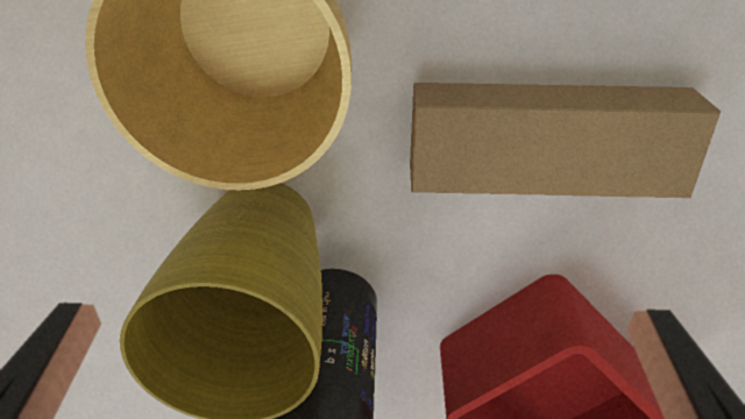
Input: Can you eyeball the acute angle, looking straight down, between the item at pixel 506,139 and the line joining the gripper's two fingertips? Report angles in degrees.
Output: 0
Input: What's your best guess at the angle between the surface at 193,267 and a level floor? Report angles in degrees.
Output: 88
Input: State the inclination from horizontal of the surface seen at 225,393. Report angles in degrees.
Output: 87
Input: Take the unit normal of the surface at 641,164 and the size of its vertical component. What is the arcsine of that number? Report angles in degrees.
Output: 90
